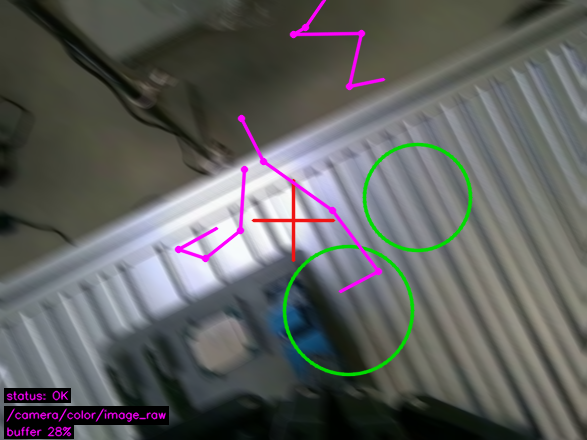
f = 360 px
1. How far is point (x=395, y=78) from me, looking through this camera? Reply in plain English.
Its depth is about 119.9 cm.
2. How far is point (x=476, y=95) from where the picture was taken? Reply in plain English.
Looks like 34.8 cm.
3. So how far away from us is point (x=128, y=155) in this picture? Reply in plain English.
Roughly 116.5 cm.
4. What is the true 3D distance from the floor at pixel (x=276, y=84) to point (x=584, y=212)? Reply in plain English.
roughly 101.3 cm
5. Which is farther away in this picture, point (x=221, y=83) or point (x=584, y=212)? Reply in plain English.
The farther one is point (x=221, y=83).
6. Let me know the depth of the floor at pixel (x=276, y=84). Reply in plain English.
118.7 cm.
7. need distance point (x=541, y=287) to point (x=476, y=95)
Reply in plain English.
Roughly 19.5 cm in a straight line.
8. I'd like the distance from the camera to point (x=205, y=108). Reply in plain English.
Roughly 117.8 cm.
